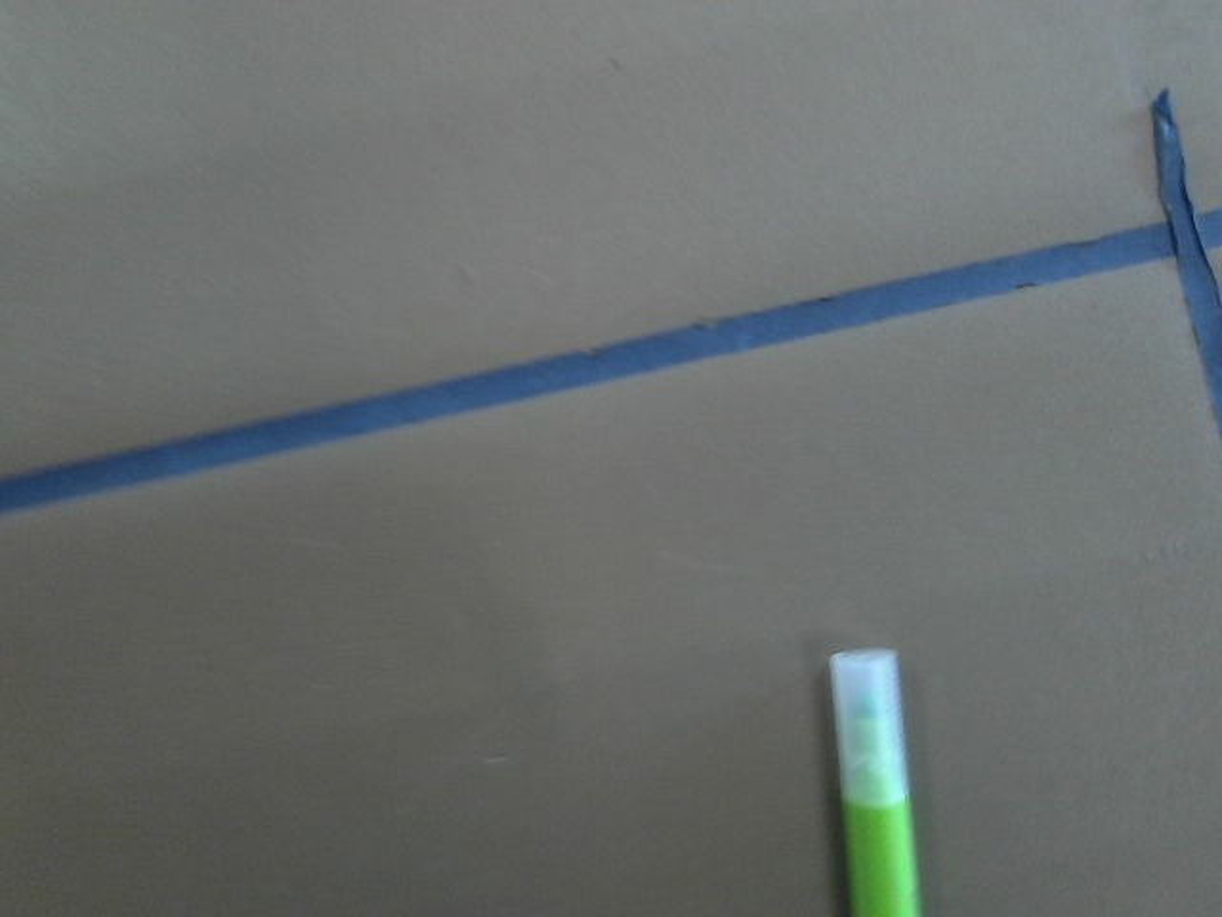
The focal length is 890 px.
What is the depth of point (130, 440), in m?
0.24
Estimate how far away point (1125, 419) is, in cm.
24.1
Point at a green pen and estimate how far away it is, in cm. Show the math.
Position in the image: (884, 889)
Edges: (840, 787), (905, 781)
Size in the image = √((905 − 840)² + (787 − 781)²) = 65 px
Real size ≈ 1.7 cm
Distance from the camera = focal length × real size / size in the image = 890 × 1.7 / 65 = 23.3 cm
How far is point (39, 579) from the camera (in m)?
0.24
